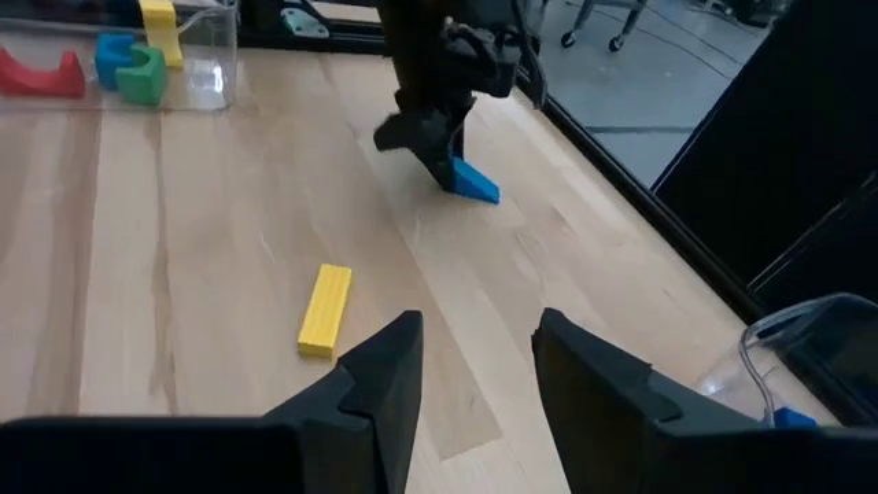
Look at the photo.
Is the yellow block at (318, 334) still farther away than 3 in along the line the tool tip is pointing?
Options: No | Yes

Yes

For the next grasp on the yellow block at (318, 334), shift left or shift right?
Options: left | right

left

